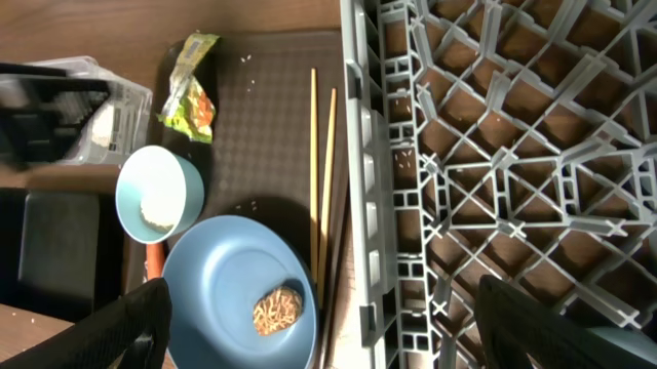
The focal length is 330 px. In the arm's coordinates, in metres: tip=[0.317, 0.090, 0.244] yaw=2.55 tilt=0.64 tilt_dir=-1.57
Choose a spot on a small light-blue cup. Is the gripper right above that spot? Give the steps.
Small light-blue cup: at (154, 165)
Where the gripper would land: (422, 242)
Error right in the picture ≈ -0.331 m
Error up in the picture ≈ 0.085 m
Picture right, in the arm's axes = (cos(yaw), sin(yaw)) = (cos(2.55), sin(2.55)) = (-0.830, 0.558)
Picture up, in the arm's axes = (-sin(yaw), cos(yaw)) = (-0.558, -0.830)
Move = error right · picture right + error up · picture up = -0.331 · (-0.830, 0.558) + 0.085 · (-0.558, -0.830) = (0.227, -0.255) m
Target = tip + move = (0.317, 0.090) + (0.227, -0.255) = (0.544, -0.165) m
Length of the move = √(0.227² + (-0.255)²) = 0.341 m
Lined up (within 0.02 m)? 0.341 ≥ 0.02, so no
